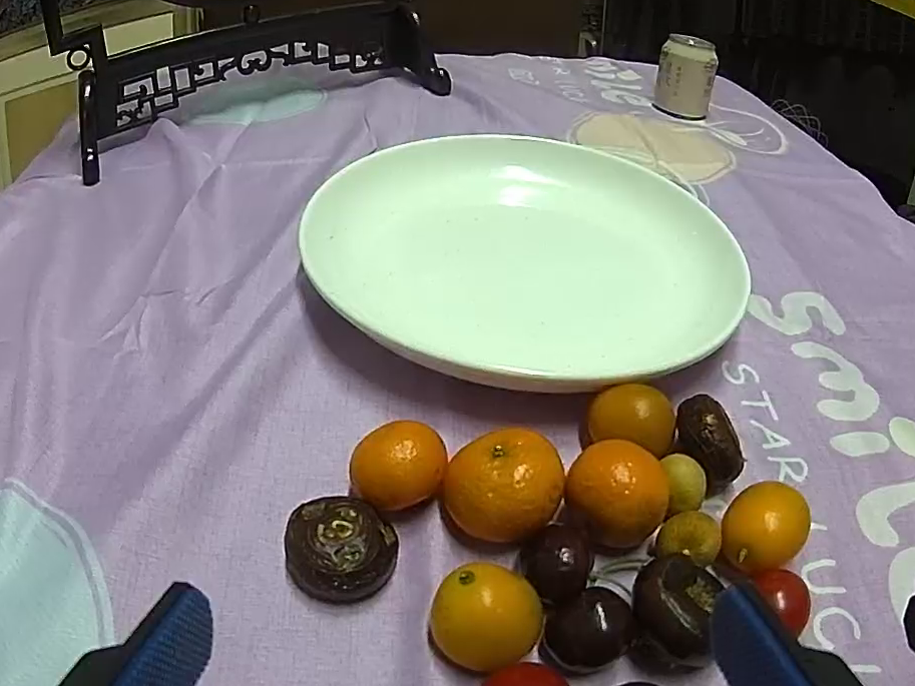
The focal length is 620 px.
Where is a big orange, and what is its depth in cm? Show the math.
Position in the image: (506, 477)
Edge pixels: (442, 485), (563, 485)
Span in the image = 563 - 442 = 121 px
Real span ≈ 4.4 cm
Depth = focal length * real span / span in the image = 620 * 4.4 / 121 = 22.5 cm
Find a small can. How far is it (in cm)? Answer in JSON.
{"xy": [684, 84], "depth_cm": 56.9}
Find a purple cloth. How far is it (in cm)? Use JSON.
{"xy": [105, 410], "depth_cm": 26.5}
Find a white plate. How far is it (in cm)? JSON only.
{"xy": [495, 260], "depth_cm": 35.4}
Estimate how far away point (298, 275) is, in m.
0.34
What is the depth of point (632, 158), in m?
0.49
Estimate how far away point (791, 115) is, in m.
1.20
